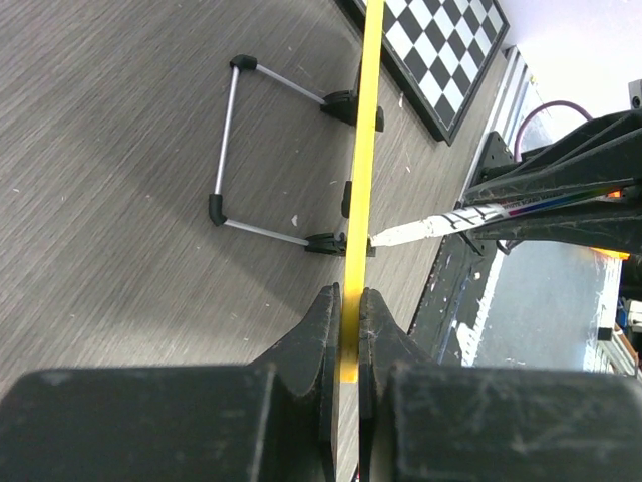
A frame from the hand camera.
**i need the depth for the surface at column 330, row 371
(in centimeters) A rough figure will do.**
About 8 cm from the camera.

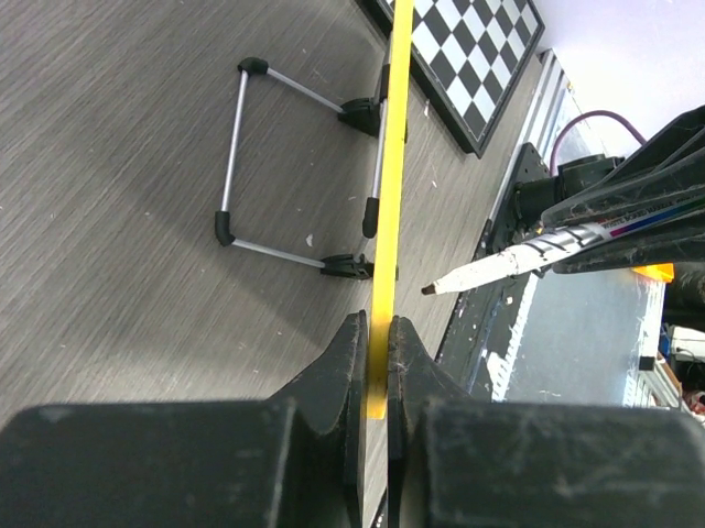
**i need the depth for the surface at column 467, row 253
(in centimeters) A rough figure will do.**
About 55 cm from the camera.

